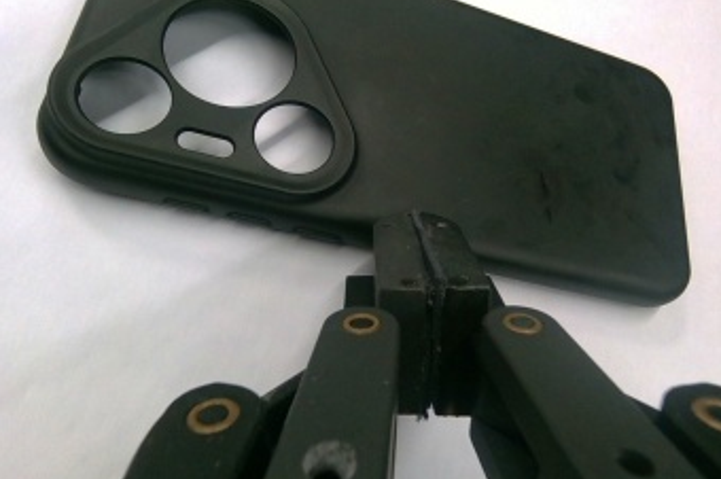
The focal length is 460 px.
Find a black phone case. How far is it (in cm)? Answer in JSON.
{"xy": [503, 128], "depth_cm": 11.4}
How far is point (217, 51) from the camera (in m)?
0.118
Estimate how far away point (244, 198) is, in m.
0.102
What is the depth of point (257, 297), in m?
0.105
